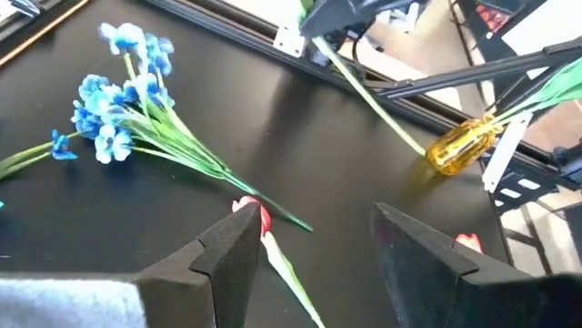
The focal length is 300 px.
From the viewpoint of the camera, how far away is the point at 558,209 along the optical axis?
2.17 metres

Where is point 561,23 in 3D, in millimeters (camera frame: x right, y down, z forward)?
(1938, -1033, 2110)

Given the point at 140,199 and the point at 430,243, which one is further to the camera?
the point at 140,199

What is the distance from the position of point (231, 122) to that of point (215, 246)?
0.35 m

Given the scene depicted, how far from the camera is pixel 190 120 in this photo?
38.0 centimetres

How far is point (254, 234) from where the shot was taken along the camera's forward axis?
0.287 feet

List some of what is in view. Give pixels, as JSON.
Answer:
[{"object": "red tulip", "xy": [265, 220]}]

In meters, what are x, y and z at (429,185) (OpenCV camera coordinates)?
(0.225, 0.031, 0.483)

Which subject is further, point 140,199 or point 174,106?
point 174,106

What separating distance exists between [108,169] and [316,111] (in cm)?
30.4

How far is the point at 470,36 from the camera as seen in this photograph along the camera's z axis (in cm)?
325.2

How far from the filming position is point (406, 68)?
660mm

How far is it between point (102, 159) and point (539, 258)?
2.35 m

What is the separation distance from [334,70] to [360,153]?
0.551ft

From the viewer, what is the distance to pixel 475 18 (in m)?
3.15

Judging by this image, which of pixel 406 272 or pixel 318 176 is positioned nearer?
pixel 406 272

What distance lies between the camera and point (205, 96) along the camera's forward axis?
41.2 cm

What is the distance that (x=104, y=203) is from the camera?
289mm
